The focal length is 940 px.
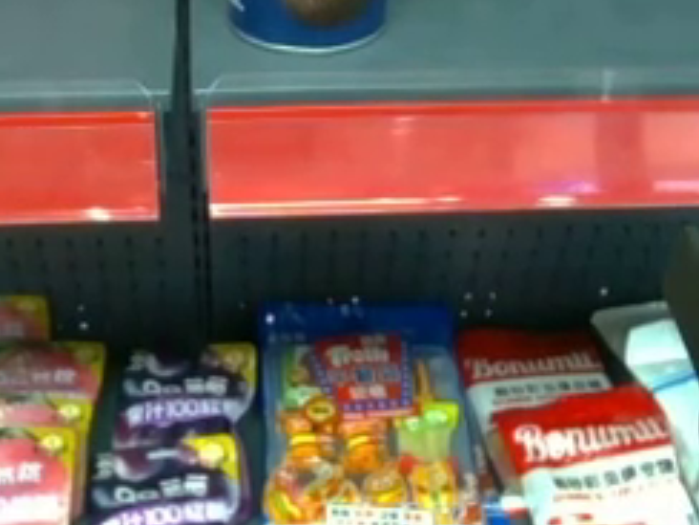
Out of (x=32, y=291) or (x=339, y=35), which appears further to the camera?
(x=32, y=291)

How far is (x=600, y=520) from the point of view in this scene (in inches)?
26.30

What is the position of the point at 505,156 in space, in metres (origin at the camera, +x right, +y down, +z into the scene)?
(0.056, -0.038, 0.349)

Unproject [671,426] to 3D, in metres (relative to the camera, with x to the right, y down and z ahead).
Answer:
(0.238, 0.124, 0.721)

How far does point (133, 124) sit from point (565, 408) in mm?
489

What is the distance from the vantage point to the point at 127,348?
2.571ft

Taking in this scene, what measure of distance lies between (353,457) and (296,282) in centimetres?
16.9

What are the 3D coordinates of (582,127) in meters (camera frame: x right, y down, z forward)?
(0.083, -0.048, 0.349)

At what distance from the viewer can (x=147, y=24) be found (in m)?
0.383

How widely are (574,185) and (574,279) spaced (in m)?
0.490

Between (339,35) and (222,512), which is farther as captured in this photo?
(222,512)

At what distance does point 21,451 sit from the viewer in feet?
2.123

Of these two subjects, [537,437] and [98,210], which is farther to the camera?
[537,437]

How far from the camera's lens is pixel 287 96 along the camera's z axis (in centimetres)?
33.5

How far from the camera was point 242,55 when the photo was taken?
0.364m

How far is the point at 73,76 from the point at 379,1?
4.79 inches

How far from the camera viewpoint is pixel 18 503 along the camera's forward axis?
2.042ft

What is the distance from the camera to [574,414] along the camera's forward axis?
0.719 metres

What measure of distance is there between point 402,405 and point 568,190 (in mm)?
391

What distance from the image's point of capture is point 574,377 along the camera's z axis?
77.2 centimetres

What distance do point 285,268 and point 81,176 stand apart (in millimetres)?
441
